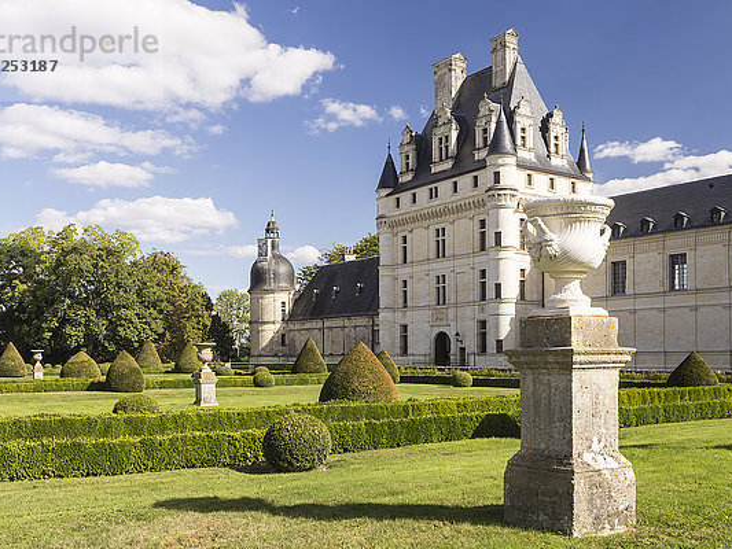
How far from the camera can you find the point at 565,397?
667 cm

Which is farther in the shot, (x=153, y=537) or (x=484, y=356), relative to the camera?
(x=484, y=356)

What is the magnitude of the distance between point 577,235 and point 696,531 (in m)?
2.82

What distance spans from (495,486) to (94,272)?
44.0 metres

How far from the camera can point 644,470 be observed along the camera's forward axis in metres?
9.67

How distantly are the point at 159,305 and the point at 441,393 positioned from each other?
95.5 feet

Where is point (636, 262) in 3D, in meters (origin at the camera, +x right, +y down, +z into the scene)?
(14.91, -0.64, 40.86)

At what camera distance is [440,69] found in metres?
50.9

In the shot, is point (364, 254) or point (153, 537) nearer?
point (153, 537)

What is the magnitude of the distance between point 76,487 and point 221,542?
518 centimetres

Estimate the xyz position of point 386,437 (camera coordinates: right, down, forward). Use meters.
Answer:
(0.42, 3.29, 14.99)

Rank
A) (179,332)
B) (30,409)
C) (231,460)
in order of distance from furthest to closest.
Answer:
(179,332) > (30,409) > (231,460)

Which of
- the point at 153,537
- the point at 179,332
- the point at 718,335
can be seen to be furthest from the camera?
the point at 179,332

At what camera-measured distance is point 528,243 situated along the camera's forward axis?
7.19 meters

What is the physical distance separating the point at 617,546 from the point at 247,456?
8.38 m

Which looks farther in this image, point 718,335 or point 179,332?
point 179,332

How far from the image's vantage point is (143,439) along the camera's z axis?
497 inches

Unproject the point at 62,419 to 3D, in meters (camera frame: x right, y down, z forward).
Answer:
(-6.03, 2.88, 14.76)

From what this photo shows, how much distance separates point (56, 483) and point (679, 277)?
35089mm

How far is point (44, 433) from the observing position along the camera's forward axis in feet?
48.5

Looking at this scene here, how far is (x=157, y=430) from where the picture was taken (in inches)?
568

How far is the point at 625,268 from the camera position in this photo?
137 feet

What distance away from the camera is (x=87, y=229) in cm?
5049
